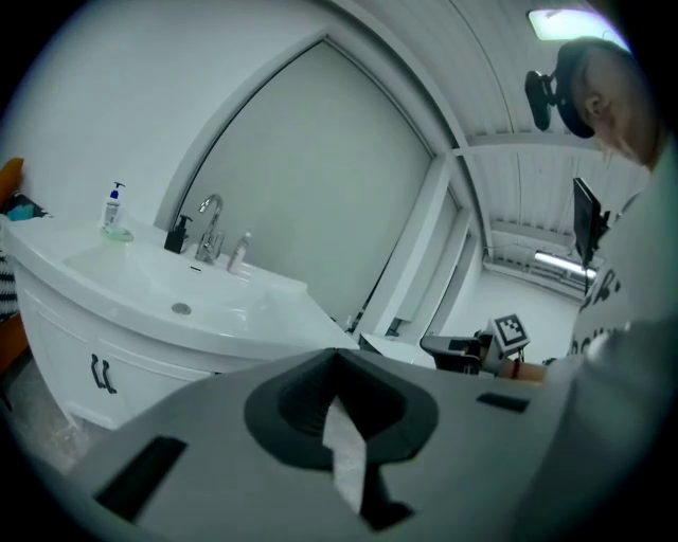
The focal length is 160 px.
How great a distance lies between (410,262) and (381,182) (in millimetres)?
726

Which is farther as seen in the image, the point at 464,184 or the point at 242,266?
the point at 464,184

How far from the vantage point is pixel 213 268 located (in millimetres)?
530

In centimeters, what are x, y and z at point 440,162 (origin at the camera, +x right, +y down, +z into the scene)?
(110.1, -116.7, 134.1)

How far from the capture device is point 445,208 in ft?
5.831

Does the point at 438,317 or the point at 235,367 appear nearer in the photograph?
the point at 235,367

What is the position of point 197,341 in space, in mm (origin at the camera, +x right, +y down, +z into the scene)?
(-245, 124, 213)

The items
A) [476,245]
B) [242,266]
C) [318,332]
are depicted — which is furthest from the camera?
[476,245]

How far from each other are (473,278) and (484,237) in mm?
873

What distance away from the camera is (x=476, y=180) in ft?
4.771

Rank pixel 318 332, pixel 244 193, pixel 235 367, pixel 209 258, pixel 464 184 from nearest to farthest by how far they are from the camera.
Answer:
pixel 235 367
pixel 318 332
pixel 209 258
pixel 244 193
pixel 464 184

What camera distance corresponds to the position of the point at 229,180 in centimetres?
67.0

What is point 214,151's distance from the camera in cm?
58.0

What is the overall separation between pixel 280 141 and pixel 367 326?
155.9 centimetres

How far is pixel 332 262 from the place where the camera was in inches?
45.50

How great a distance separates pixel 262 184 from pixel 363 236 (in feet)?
2.647

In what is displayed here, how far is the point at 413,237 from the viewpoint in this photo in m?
1.363

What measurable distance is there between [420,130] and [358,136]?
0.846 metres

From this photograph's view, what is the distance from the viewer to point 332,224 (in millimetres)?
1065

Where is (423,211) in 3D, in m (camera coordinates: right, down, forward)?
(0.819, -0.573, 1.366)

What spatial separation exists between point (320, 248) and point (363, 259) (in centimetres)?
42.0

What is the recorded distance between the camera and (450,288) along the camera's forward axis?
243.5 cm

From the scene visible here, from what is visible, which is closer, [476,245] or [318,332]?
[318,332]
